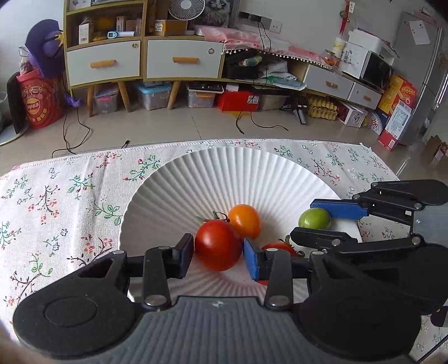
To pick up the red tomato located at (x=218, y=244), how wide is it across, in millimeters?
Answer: 34
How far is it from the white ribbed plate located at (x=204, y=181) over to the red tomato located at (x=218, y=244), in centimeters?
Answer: 7.9
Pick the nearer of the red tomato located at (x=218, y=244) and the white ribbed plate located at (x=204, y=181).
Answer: red tomato
